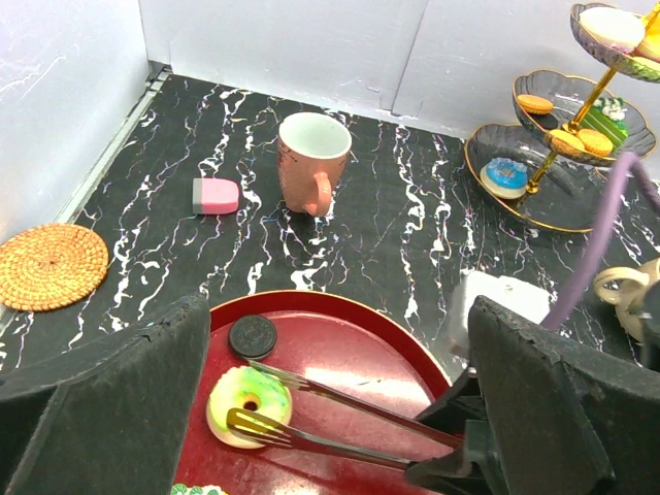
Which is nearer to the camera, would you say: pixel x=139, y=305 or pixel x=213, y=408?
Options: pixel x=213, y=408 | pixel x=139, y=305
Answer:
pixel x=213, y=408
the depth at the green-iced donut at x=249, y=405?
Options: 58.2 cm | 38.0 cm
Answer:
38.0 cm
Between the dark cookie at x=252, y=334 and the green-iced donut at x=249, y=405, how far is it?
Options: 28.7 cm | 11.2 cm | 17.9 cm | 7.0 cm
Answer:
7.0 cm
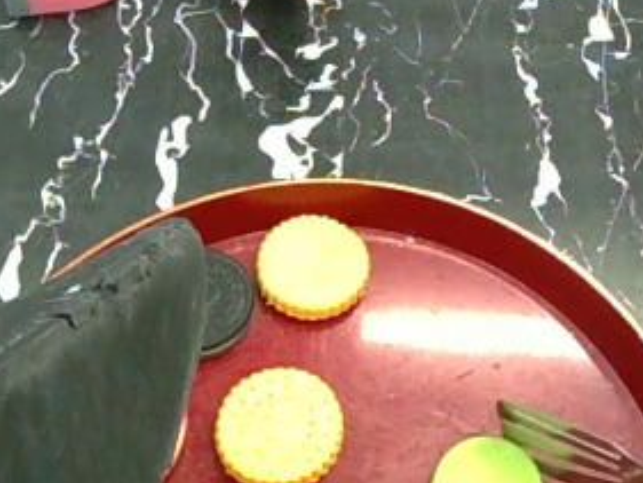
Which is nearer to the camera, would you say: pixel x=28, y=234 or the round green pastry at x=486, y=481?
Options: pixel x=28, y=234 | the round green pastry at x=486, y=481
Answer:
the round green pastry at x=486, y=481
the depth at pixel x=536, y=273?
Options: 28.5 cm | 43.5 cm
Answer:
43.5 cm
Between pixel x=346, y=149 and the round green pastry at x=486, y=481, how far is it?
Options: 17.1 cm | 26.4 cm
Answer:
17.1 cm
